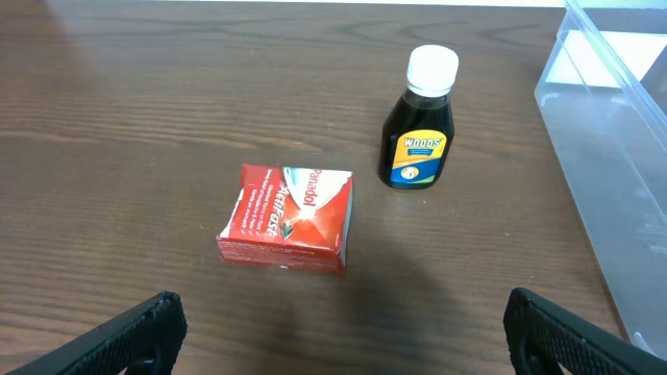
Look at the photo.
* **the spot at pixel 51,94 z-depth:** 15.0 inches
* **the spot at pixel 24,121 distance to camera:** 13.7 inches
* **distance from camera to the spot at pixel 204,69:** 16.2 inches
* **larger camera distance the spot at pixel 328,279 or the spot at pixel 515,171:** the spot at pixel 515,171
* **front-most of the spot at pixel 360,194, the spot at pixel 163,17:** the spot at pixel 360,194
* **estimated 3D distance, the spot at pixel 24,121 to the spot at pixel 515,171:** 19.2 inches
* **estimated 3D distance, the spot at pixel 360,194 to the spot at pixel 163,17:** 17.9 inches
